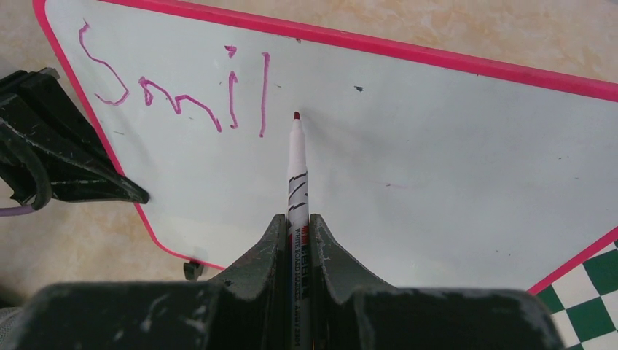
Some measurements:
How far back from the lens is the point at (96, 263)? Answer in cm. 39.5
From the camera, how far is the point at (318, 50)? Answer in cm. 15.5
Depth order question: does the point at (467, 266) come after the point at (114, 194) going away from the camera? no
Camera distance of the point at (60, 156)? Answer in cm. 24.8
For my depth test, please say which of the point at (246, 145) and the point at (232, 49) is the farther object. point at (246, 145)
